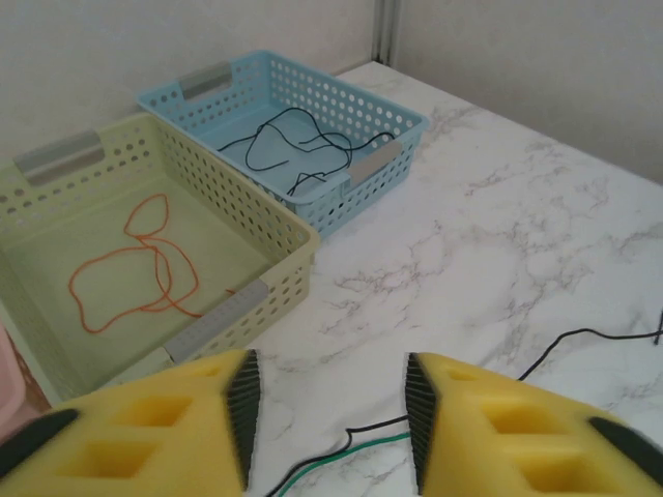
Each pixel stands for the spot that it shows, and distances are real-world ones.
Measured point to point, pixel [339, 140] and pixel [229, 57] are 21 cm apart.
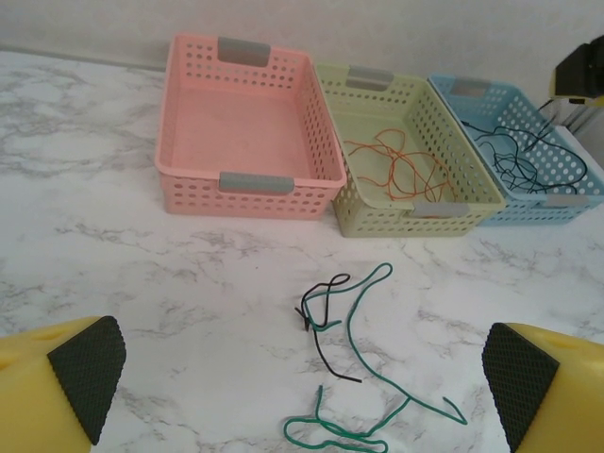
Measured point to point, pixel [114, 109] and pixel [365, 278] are 42 cm apart.
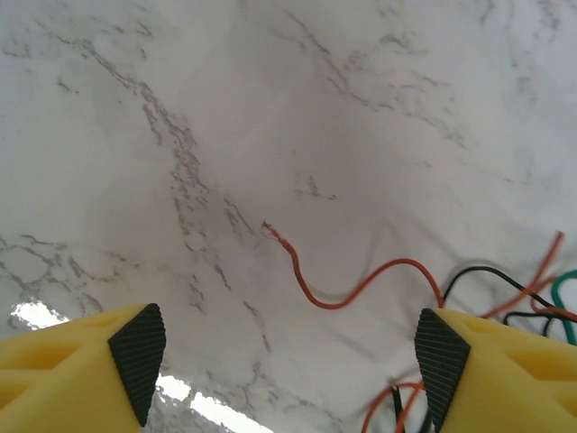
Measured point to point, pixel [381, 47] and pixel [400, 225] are 6 cm apart.
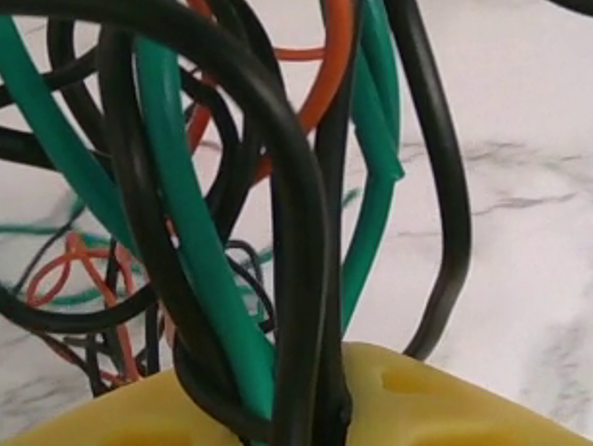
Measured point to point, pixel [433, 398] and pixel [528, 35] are 27 cm apart.
